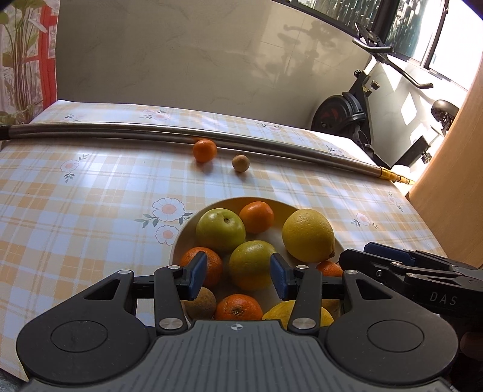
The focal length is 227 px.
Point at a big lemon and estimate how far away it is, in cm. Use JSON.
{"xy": [307, 235], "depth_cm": 22.5}
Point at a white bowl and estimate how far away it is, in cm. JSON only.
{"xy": [181, 235], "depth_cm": 21.2}
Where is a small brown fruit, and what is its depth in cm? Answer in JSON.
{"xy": [241, 163], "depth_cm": 35.0}
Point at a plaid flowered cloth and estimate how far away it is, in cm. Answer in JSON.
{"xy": [75, 196], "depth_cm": 24.1}
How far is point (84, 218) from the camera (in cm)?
22.2
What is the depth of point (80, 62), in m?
1.146
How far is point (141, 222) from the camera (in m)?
0.244
